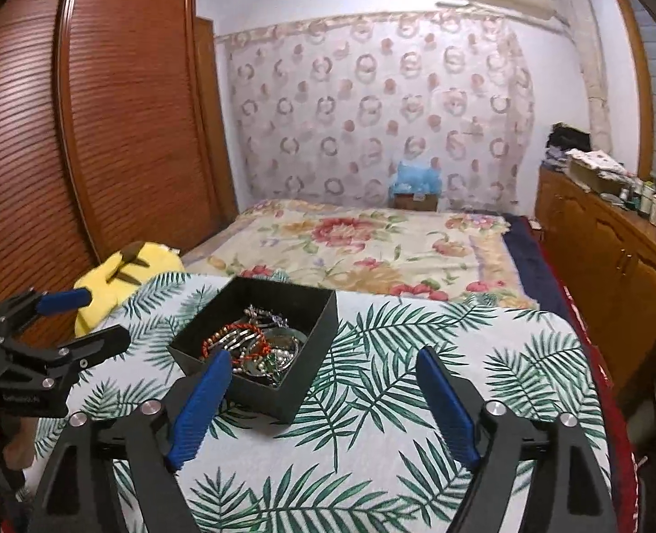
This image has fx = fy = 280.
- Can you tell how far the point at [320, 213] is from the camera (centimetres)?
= 141
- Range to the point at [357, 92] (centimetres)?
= 173
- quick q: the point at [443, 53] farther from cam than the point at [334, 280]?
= yes
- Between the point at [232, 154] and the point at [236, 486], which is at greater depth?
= point at [232, 154]
